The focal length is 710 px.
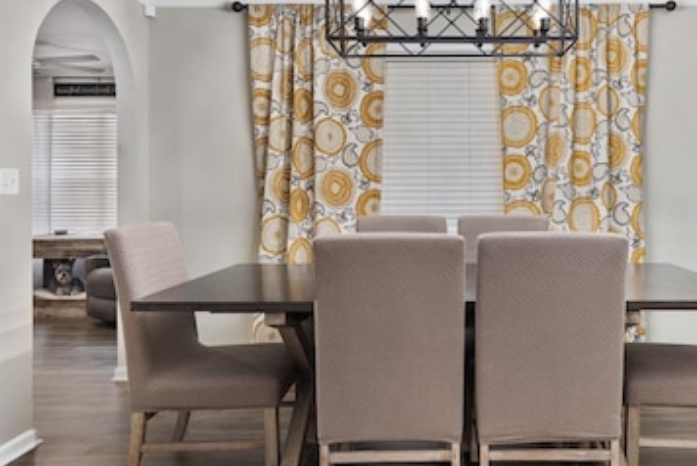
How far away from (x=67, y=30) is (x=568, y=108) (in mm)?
4096

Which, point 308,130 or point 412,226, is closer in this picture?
point 412,226

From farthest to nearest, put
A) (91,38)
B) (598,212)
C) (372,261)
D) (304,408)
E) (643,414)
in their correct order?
(91,38) > (598,212) > (643,414) > (304,408) > (372,261)

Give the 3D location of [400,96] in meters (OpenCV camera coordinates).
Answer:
(0.33, -0.86, 4.47)

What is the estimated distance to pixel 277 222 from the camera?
443cm

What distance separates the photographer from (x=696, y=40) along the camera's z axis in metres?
4.13

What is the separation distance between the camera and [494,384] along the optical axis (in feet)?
7.22

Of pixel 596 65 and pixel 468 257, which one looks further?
pixel 596 65

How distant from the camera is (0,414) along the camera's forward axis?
128 inches

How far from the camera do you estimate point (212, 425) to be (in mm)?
3589

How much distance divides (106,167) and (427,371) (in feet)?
19.6

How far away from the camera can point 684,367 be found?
8.08ft

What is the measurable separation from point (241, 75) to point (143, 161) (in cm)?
78

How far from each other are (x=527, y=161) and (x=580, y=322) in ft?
7.60

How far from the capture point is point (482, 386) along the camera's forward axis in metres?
2.22

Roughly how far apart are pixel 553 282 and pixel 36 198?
6547 millimetres

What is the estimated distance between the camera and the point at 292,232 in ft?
14.5

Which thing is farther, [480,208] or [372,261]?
[480,208]

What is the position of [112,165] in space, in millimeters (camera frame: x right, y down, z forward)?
(-2306, -684, 7483)

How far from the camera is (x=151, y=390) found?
2.69 m

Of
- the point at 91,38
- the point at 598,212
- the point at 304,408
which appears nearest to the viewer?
the point at 304,408

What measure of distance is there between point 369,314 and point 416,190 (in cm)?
241

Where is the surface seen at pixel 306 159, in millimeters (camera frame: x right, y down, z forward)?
(-246, -453, 4434)
